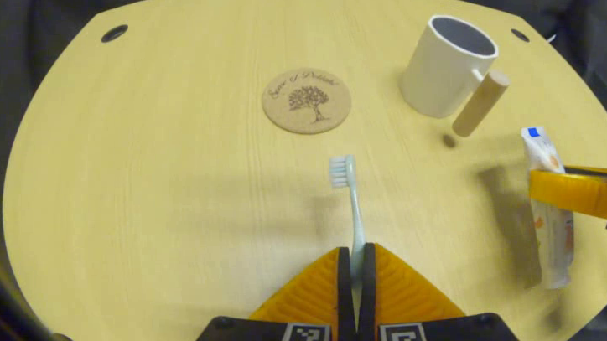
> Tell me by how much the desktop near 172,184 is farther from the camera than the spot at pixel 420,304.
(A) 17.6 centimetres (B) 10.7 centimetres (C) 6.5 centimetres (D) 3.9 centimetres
(A) 17.6 centimetres
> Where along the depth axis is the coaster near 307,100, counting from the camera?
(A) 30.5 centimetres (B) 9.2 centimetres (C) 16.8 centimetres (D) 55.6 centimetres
(A) 30.5 centimetres
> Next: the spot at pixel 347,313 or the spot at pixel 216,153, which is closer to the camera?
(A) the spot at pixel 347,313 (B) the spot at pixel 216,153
(A) the spot at pixel 347,313
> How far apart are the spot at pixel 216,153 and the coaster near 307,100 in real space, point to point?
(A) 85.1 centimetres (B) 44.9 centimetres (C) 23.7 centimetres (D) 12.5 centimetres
(D) 12.5 centimetres
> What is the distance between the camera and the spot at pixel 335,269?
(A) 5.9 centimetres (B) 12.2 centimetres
(B) 12.2 centimetres
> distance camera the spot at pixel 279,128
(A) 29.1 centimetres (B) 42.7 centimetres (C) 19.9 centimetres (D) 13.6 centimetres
(A) 29.1 centimetres
